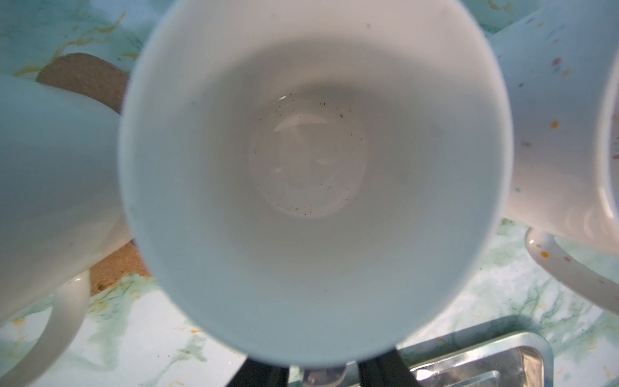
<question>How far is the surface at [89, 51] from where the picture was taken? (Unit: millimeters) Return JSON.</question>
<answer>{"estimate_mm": 116}</answer>
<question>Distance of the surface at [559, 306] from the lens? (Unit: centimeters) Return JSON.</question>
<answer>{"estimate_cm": 19.3}</answer>
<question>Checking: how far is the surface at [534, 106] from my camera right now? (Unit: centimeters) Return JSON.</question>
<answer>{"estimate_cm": 7.6}</answer>
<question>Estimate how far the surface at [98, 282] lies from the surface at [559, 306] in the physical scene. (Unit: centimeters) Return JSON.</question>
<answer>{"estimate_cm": 36.0}</answer>
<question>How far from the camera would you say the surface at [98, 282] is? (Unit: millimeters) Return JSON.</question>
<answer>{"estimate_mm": 136}</answer>
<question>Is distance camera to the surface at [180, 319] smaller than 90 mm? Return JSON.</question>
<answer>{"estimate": false}</answer>
